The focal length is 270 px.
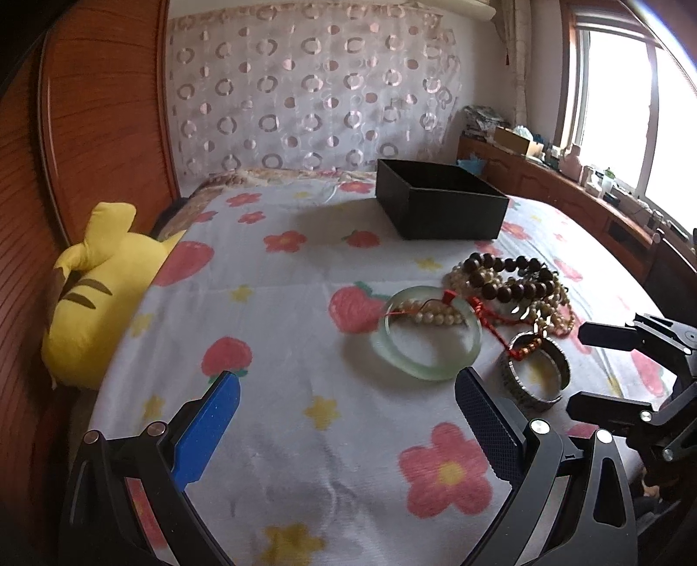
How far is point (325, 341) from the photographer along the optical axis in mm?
169

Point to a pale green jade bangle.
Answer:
[425, 333]

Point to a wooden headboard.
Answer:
[100, 109]

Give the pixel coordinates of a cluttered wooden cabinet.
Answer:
[566,183]

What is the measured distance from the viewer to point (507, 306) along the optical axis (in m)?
0.197

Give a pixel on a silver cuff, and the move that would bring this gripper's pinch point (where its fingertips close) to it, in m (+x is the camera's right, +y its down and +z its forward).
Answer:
(538, 370), offset (0.135, 0.018, 0.019)

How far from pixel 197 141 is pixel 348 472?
2.257m

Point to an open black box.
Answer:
(440,205)

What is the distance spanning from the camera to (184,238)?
0.878 feet

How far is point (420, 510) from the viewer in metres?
0.092

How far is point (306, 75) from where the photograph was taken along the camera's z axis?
4.674ft

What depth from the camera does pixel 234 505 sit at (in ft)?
0.291

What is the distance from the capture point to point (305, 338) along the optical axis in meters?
0.170

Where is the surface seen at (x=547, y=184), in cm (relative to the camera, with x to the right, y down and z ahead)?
(118.9, -66.8, 116.5)

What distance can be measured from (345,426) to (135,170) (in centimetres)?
107.2

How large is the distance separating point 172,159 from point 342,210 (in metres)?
1.146

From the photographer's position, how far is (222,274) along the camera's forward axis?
0.217 m

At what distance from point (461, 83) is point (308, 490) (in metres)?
2.541

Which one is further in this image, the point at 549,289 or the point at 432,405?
the point at 549,289

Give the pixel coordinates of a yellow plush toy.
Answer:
(100, 288)

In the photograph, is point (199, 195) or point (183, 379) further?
point (199, 195)

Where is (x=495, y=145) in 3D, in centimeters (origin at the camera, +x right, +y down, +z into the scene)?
(109.3, -112.3, 153.7)

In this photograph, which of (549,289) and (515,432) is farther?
(549,289)
